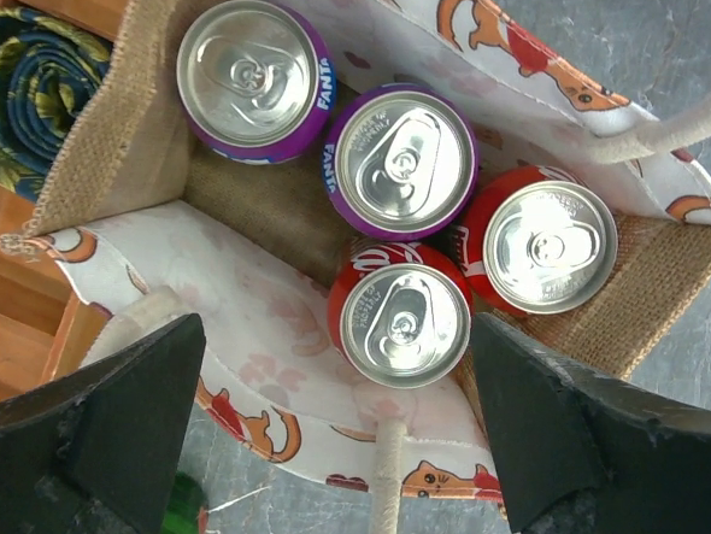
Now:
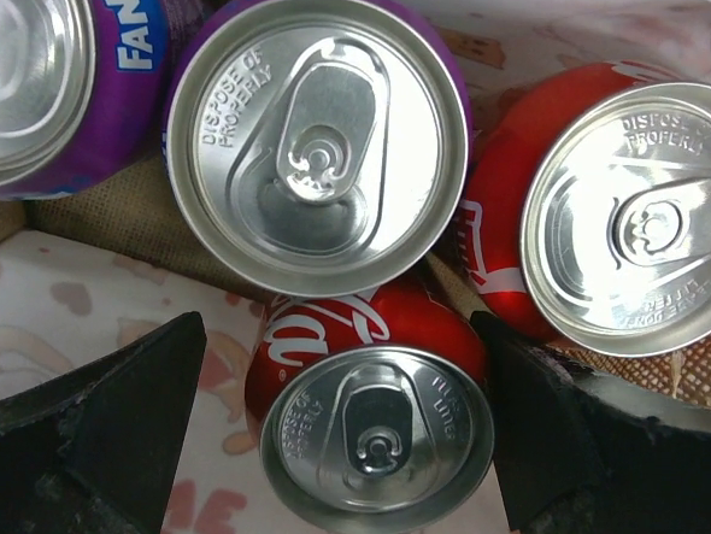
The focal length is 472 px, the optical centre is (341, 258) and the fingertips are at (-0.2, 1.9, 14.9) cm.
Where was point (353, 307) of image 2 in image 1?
[405, 248]
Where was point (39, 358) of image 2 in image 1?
[199, 259]
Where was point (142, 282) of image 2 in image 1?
[247, 247]
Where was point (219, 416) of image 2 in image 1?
[289, 333]
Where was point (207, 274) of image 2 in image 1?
[286, 255]
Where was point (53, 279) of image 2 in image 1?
[202, 225]
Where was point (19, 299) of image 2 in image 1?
[188, 228]
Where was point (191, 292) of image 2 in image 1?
[274, 263]
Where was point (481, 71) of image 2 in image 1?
[487, 148]
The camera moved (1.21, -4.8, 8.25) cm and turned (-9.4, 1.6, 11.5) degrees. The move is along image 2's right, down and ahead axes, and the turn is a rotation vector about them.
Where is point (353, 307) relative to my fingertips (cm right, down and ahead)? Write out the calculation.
In image 1: (405, 248)
Lens distortion: small
Corrected for the turn = (405, 248) rotated by (9.4, -1.6, -11.5) degrees = (382, 159)
Disparity in y = 159 - 307 = -148 px
Pixels from centre = 159 - 258 = -99 px
Depth = (focal length × move down - pixels from centre × move ahead) / disparity = (472 × (-4.8) - (-99) × 8.25) / (-148) = (-2265.6 - (-816.75)) / (-148) = -1448.85 / (-148) = 9.8 cm
Right of the camera = (x - centre x) × depth / focal length = (353 - 341) × 9.8 / 472 = 0.2 cm
Down from the camera = (y - centre y) × depth / focal length = (307 - 258) × 9.8 / 472 = 1.0 cm
Offset = (right, down, depth) - fingertips = (0.2, 1.0, 9.8) - (-0.2, 1.9, 14.9) = (0.4, -0.9, -5.1) cm
Would closing now pinch that exact spot? no
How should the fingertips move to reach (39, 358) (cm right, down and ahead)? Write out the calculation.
In image 1: (199, 259)
Lens distortion: small
Corrected for the turn = (199, 259) rotated by (9.4, -1.6, -11.5) degrees = (179, 211)
Disparity in y = 211 - 358 = -147 px
Pixels from centre = 211 - 258 = -47 px
Depth = (focal length × move down - pixels from centre × move ahead) / disparity = (472 × (-4.8) - (-47) × 8.25) / (-147) = (-2265.6 - (-387.75)) / (-147) = -1877.85 / (-147) = 12.8 cm
Right of the camera = (x - centre x) × depth / focal length = (39 - 341) × 12.8 / 472 = -8.2 cm
Down from the camera = (y - centre y) × depth / focal length = (358 - 258) × 12.8 / 472 = 2.7 cm
Offset = (right, down, depth) - fingertips = (-8.2, 2.7, 12.8) - (-0.2, 1.9, 14.9) = (-8.0, 0.8, -2.1) cm
Would closing now pinch that exact spot? no
